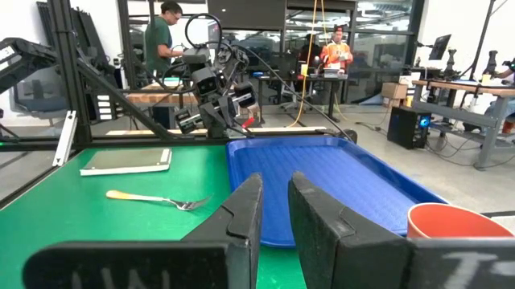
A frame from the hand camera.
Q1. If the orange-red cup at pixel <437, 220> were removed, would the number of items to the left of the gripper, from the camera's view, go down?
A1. No

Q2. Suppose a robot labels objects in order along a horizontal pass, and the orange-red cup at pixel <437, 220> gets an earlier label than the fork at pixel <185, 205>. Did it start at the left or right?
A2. Right

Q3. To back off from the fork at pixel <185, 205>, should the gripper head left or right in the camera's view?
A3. Right

